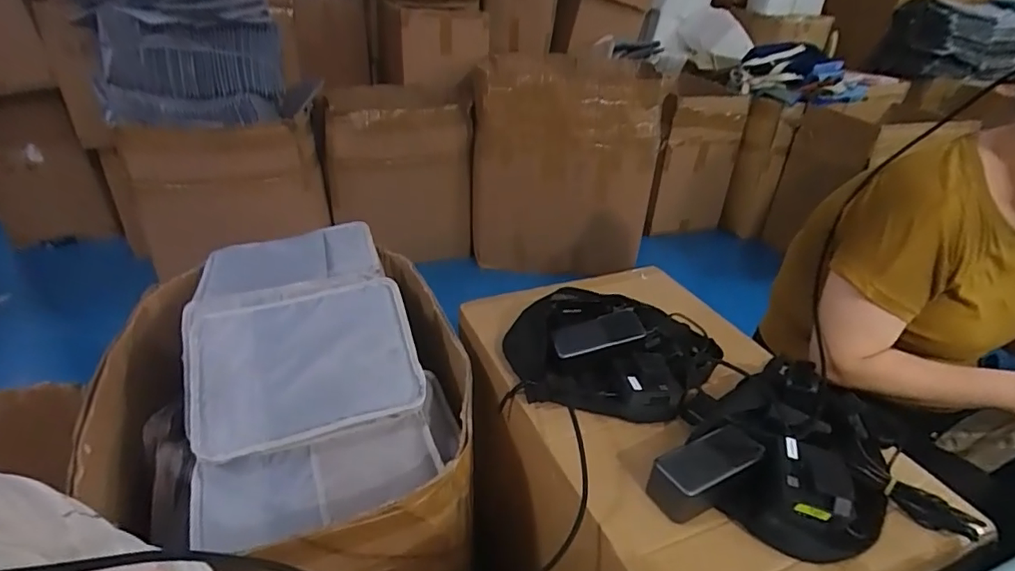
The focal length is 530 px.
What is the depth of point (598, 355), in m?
0.71
